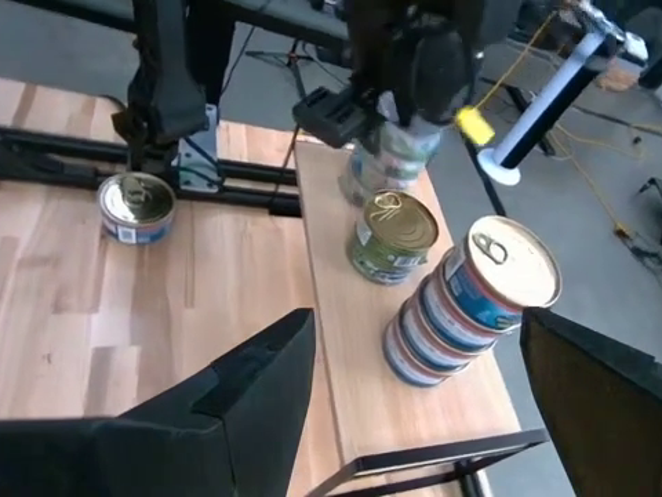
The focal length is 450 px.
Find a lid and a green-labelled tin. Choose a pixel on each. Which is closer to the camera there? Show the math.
Lid: at (513, 260), depth ~ 35.2 cm
Green-labelled tin: at (393, 239), depth ~ 45.6 cm
Depths: 35.2 < 45.6
Closer: lid
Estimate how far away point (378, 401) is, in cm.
41.2
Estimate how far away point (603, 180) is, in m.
3.247
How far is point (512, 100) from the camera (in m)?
3.389
